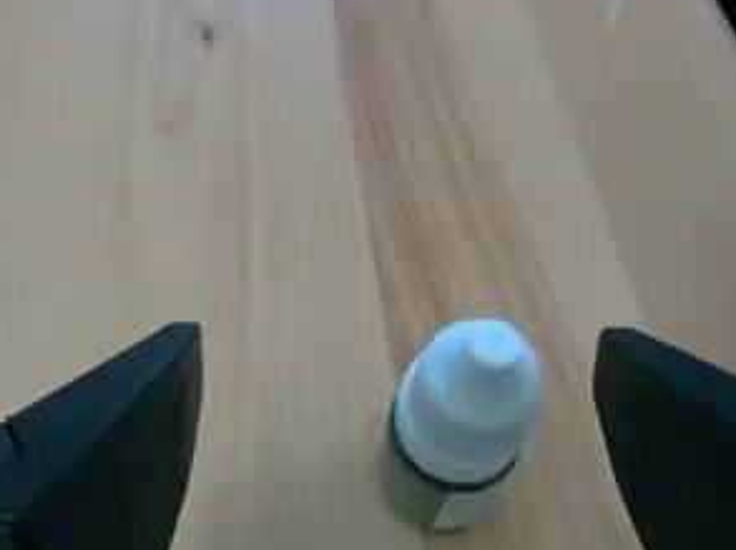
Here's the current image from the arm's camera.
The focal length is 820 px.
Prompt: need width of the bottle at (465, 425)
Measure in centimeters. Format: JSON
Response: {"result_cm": 1.8}

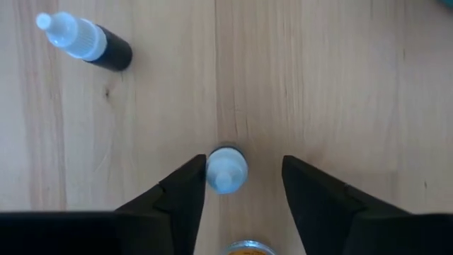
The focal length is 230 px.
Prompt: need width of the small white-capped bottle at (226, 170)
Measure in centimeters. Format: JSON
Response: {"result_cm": 1.8}

